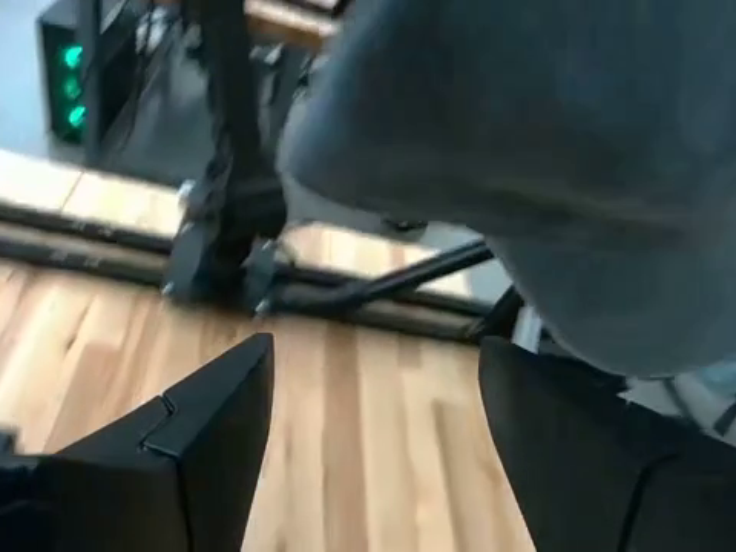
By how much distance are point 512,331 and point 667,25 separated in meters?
0.594

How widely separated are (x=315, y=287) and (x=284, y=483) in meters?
0.255

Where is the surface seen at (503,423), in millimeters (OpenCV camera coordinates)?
(25, 28, 95)

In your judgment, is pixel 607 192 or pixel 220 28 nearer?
pixel 607 192

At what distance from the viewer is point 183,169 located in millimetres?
1853

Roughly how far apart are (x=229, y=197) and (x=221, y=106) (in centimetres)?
8.7

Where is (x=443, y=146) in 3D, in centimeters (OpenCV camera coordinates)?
(1.3, -2.3, 8.8)

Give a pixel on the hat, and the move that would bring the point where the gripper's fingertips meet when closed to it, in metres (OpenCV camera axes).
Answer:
(577, 154), offset (0.033, -0.041, -0.023)

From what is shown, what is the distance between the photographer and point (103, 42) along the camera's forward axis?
1.481 meters

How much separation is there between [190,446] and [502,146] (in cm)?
6.8

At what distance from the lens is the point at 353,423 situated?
53.7cm

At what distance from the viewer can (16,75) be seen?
2.130 m

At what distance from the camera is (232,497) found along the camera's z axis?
0.077m

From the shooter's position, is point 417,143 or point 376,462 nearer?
point 417,143

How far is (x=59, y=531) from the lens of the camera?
0.035m

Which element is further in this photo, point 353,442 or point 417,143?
point 353,442

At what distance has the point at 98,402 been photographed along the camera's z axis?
0.454 metres

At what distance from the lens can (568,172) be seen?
0.291 ft
